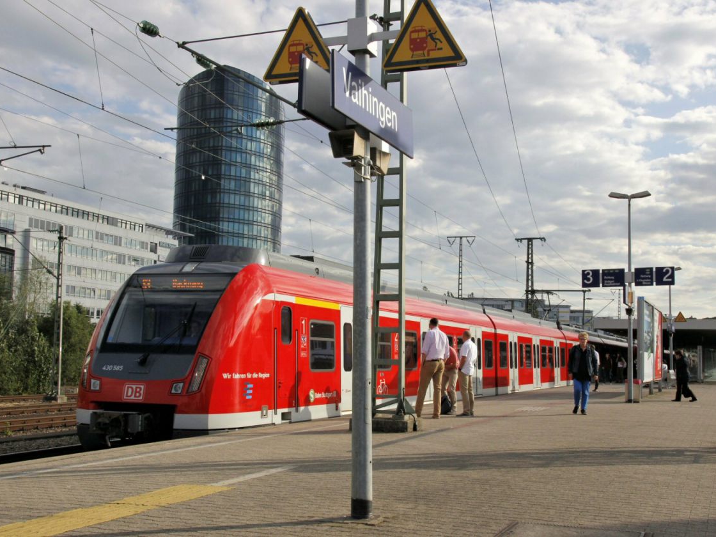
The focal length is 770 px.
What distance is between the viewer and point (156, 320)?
11.5 metres

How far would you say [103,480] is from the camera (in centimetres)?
732

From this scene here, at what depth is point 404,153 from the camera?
661 cm

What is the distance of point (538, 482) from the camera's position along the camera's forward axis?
7.26 m

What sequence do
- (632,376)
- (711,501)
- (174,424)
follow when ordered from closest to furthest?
1. (711,501)
2. (174,424)
3. (632,376)

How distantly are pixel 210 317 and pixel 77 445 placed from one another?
4.39 metres

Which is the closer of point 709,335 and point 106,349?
point 106,349

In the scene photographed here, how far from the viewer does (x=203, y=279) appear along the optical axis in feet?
38.1

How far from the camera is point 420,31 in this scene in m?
7.46

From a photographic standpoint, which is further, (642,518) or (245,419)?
(245,419)

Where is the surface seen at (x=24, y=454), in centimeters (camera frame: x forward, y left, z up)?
(1260, 541, -302)

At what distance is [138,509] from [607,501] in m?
3.81

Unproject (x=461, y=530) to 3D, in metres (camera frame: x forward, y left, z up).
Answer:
(5.37, -0.73, -1.83)

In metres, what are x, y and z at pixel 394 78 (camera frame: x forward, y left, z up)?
(11.50, -0.54, 2.85)

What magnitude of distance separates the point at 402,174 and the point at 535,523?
6707 millimetres

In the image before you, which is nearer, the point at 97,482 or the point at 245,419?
the point at 97,482

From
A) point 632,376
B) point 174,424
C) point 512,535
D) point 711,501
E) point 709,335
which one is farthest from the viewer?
point 709,335

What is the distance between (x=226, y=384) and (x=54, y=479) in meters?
3.62

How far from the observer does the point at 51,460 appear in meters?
8.93

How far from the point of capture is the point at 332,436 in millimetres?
10667

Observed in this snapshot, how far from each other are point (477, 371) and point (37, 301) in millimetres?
36478

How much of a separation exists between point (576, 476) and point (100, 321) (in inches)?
296

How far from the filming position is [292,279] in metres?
12.9
